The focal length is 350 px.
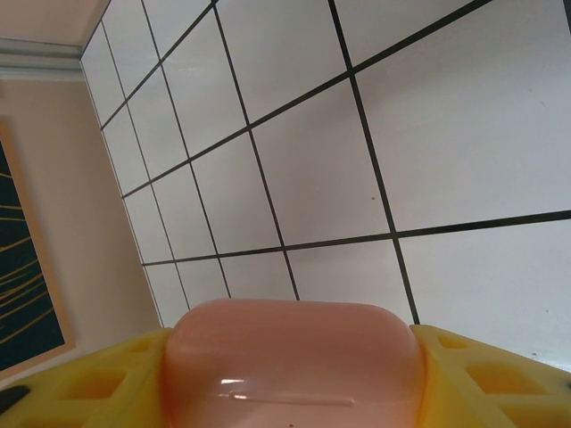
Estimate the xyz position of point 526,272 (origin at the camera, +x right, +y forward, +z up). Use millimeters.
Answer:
(116, 168, -26)

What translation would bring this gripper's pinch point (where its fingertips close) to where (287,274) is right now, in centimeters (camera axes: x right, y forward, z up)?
(0.0, 19.6, -1.2)

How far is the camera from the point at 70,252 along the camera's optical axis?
0.505m

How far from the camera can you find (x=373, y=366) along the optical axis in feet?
0.225

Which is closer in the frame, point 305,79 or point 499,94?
point 499,94

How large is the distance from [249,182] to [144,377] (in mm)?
236

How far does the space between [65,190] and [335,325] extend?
551 mm

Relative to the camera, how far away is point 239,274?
339 millimetres

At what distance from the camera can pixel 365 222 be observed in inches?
8.86

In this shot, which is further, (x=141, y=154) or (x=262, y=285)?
(x=141, y=154)

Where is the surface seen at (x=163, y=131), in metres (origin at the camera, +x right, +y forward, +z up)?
(-0.129, 0.374, 0.092)

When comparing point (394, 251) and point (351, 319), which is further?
point (394, 251)

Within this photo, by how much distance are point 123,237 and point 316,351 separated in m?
0.541

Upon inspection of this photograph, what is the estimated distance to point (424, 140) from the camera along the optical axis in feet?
0.612

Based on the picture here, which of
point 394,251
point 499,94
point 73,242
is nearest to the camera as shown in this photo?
point 499,94

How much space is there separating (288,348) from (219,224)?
0.279 m

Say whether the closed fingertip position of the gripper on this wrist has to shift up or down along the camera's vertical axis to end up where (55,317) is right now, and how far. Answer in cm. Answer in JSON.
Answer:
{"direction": "down", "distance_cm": 10.5}

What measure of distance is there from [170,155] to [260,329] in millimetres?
336

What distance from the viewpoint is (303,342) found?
0.072m

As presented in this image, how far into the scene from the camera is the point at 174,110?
1.150 ft

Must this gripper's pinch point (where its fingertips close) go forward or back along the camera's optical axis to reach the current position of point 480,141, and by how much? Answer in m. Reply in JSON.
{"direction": "forward", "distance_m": 0.075}

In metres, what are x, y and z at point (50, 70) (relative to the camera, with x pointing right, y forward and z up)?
(-0.344, 0.510, 0.215)

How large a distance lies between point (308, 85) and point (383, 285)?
13.9 centimetres

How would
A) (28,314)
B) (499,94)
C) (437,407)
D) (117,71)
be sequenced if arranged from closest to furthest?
1. (437,407)
2. (499,94)
3. (117,71)
4. (28,314)

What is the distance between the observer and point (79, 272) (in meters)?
0.508

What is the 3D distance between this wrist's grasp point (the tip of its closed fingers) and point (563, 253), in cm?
13.9

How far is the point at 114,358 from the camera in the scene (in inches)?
2.92
